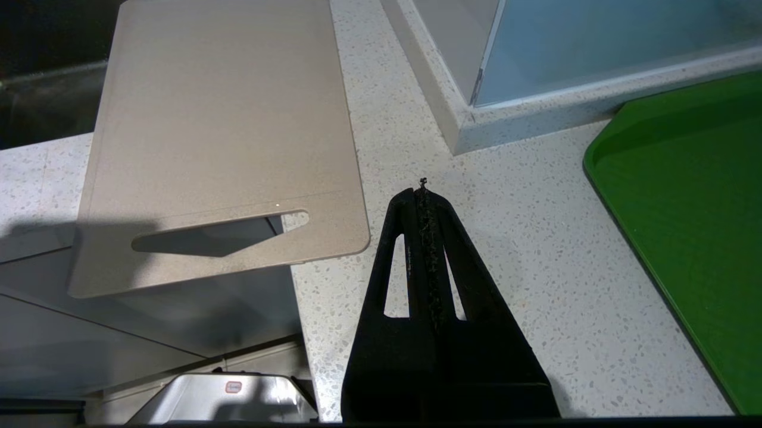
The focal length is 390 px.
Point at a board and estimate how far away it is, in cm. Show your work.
Pixel: (226, 118)
Opposite edges: (90, 152), (347, 109)
Apparent size = √((347 - 90)² + (152 - 109)²) = 261 px
Actual size ≈ 24.4 cm
Distance = focal length · actual size / apparent size = 390 · 24.4 / 261 = 36.5 cm
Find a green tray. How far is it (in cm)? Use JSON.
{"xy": [696, 207], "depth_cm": 34.4}
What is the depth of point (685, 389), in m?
0.278
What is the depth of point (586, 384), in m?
0.277
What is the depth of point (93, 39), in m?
0.667
